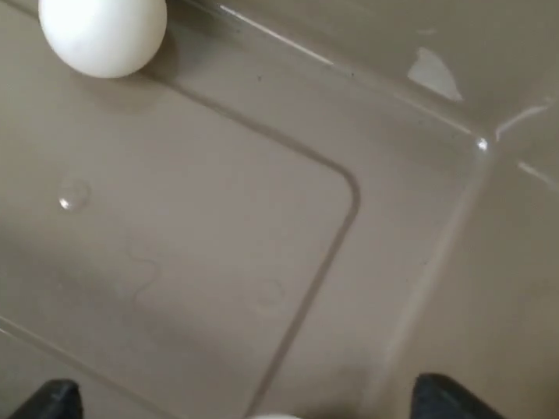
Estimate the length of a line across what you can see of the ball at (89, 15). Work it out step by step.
Real span: about 3.9 cm
Endpoints: (38, 15), (166, 15)
Span in pixels = 166 - 38 = 128 px
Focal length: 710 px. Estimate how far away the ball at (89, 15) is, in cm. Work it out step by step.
Depth = focal length * real span / span in pixels = 710 * 3.9 / 128 = 21.6 cm
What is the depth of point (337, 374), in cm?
22.0
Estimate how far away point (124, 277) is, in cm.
22.8
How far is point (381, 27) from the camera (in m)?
0.22
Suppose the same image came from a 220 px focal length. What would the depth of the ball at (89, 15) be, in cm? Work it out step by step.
Depth = focal length * real span / span in pixels = 220 * 3.9 / 128 = 6.7 cm
